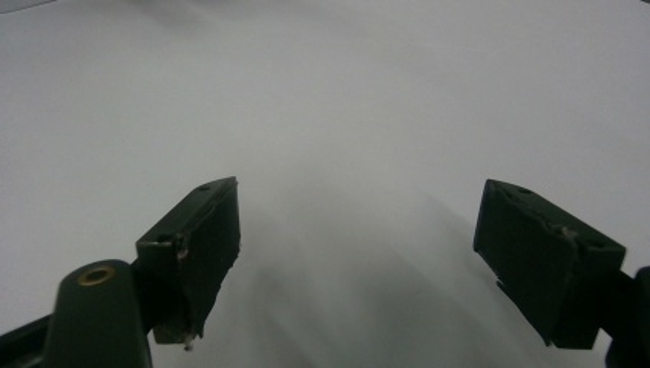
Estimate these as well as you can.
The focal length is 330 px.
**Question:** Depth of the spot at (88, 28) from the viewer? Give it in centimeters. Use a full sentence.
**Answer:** The spot at (88, 28) lies at roughly 20.2 cm from the camera.

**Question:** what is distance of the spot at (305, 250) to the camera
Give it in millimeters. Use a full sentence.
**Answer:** The spot at (305, 250) is at a depth of 123 mm.

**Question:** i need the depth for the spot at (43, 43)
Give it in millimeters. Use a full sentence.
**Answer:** In camera coordinates, the spot at (43, 43) has a depth of 189 mm.

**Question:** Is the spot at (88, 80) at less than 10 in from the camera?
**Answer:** yes

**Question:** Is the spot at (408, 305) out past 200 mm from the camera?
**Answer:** no

